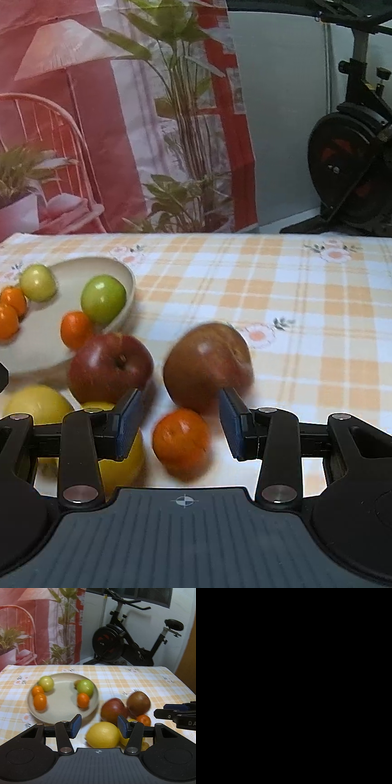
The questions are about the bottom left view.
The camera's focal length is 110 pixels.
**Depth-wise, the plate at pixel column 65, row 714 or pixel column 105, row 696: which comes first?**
plate at pixel column 65, row 714

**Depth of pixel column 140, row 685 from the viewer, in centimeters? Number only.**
40.2

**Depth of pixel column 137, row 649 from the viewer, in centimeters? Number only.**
98.4

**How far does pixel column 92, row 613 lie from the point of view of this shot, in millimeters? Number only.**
1314

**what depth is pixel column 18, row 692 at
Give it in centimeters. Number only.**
30.0

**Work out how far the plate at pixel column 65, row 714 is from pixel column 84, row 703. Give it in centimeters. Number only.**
5.6

